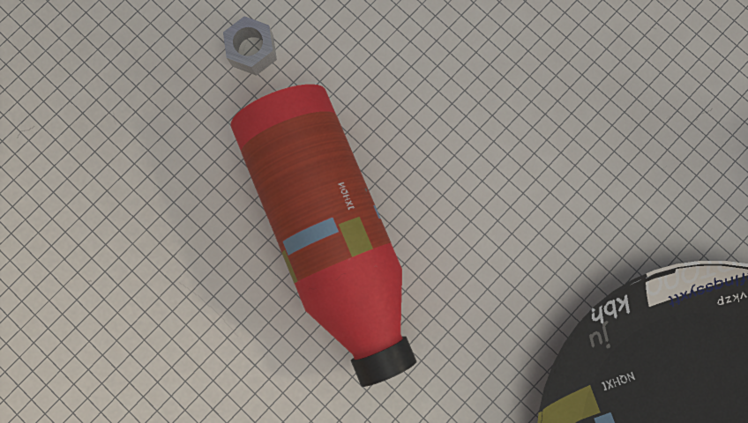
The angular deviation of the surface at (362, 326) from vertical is 64 deg.
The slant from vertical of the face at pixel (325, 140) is 53 deg.
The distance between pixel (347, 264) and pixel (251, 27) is 15 centimeters.
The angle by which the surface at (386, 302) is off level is 44 deg.
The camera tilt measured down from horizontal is 84 deg.
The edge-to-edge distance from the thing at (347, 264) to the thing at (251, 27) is 3 centimeters.
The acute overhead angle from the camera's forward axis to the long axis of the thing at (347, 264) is 22 deg.
